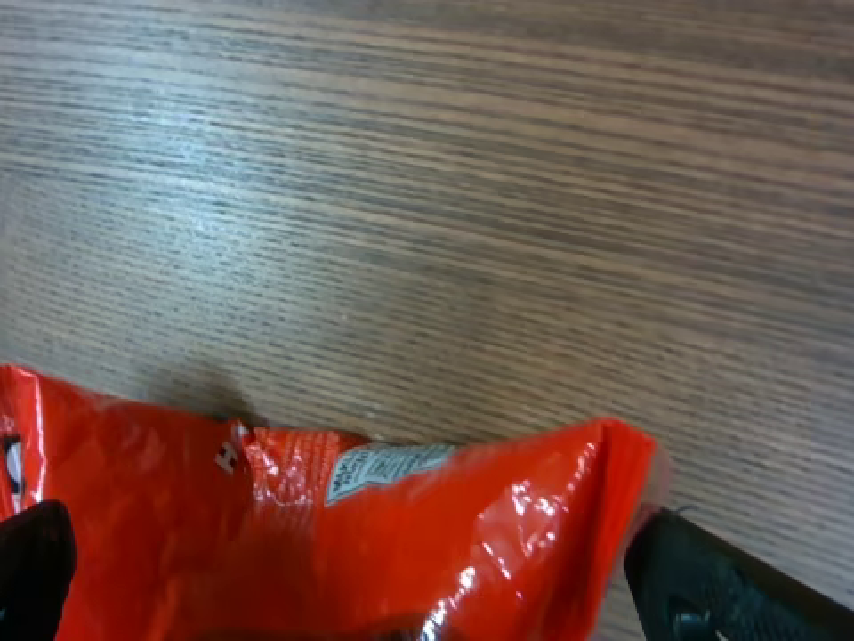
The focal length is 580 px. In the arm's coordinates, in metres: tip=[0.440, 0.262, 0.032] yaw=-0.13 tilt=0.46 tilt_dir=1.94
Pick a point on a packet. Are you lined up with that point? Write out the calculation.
Packet: pixel (262, 533)
Where the gripper would land: (363, 508)
Error right in the image ≈ -0.024 m
Error up in the image ≈ -0.011 m
Image right, in the arm's axes = (cos(yaw), sin(yaw)) = (cos(-0.13), sin(-0.13)) = (0.992, -0.130)
Image up, in the arm's axes = (-sin(yaw), cos(yaw)) = (0.130, 0.992)
Move = error right × image right + error up × image up = -0.024 × (0.992, -0.130) + (-0.011) × (0.130, 0.992) = (-0.025, -0.008) m
New position = tip + move = (0.440, 0.262) + (-0.025, -0.008) = (0.415, 0.254) m
Length of the move = √((-0.025)² + (-0.008)²) = 0.026 m
Lined up (within 0.02 m)? 0.026 ≥ 0.02, so no
